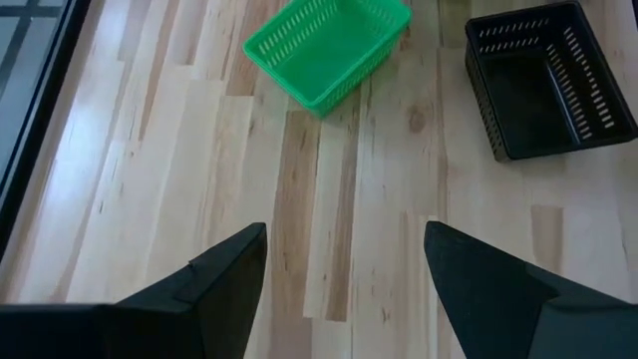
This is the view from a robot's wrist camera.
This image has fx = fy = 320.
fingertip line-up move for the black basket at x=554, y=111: 25 cm to the right; 1 cm up
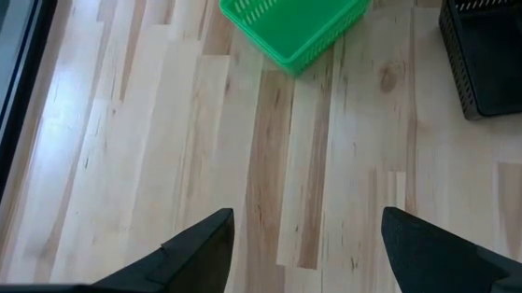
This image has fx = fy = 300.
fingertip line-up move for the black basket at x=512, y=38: 25 cm to the right; 8 cm up
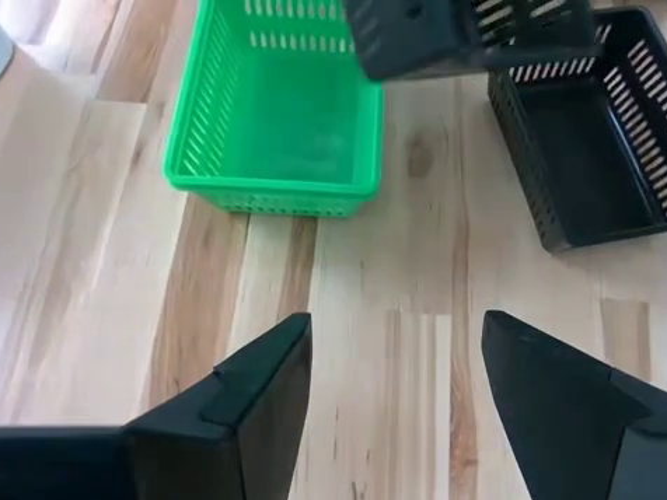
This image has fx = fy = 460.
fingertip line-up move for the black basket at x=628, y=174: 18 cm to the right; 0 cm up
